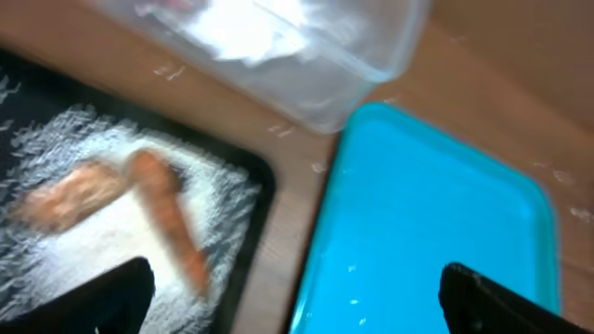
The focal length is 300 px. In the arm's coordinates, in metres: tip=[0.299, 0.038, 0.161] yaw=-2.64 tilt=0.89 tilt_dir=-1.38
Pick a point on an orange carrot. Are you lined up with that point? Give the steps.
Orange carrot: pixel (172, 218)
Going straight down, the gripper lands at: (221, 281)
Error right in the picture ≈ -0.043 m
Error up in the picture ≈ 0.042 m
Picture right, in the arm's axes = (cos(yaw), sin(yaw)) = (cos(-2.64), sin(-2.64)) = (-0.877, -0.481)
Picture up, in the arm's axes = (-sin(yaw), cos(yaw)) = (0.481, -0.877)
Move = error right × picture right + error up × picture up = -0.043 × (-0.877, -0.481) + 0.042 × (0.481, -0.877) = (0.058, -0.016) m
Target = tip + move = (0.299, 0.038) + (0.058, -0.016) = (0.357, 0.022) m
Length of the move = √(0.058² + (-0.016)²) = 0.060 m
Lined up (within 0.02 m)? 0.060 ≥ 0.02, so no
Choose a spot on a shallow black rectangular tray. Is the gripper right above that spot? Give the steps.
Shallow black rectangular tray: pixel (248, 166)
Going straight down, the gripper lands at: (221, 281)
Error right in the picture ≈ 0.010 m
Error up in the picture ≈ 0.094 m
Picture right, in the arm's axes = (cos(yaw), sin(yaw)) = (cos(-2.64), sin(-2.64)) = (-0.877, -0.481)
Picture up, in the arm's axes = (-sin(yaw), cos(yaw)) = (0.481, -0.877)
Move = error right × picture right + error up × picture up = 0.010 × (-0.877, -0.481) + 0.094 × (0.481, -0.877) = (0.036, -0.087) m
Target = tip + move = (0.299, 0.038) + (0.036, -0.087) = (0.335, -0.049) m
Length of the move = √(0.036² + (-0.087)²) = 0.094 m
Lined up (within 0.02 m)? 0.094 ≥ 0.02, so no
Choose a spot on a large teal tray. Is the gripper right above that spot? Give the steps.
Large teal tray: pixel (436, 213)
Going straight down, the gripper lands at: (221, 281)
Error right in the picture ≈ 0.230 m
Error up in the picture ≈ 0.075 m
Picture right, in the arm's axes = (cos(yaw), sin(yaw)) = (cos(-2.64), sin(-2.64)) = (-0.877, -0.481)
Picture up, in the arm's axes = (-sin(yaw), cos(yaw)) = (0.481, -0.877)
Move = error right × picture right + error up × picture up = 0.230 × (-0.877, -0.481) + 0.075 × (0.481, -0.877) = (-0.166, -0.176) m
Target = tip + move = (0.299, 0.038) + (-0.166, -0.176) = (0.133, -0.138) m
Length of the move = √((-0.166)² + (-0.176)²) = 0.242 m
Lined up (within 0.02 m)? 0.242 ≥ 0.02, so no
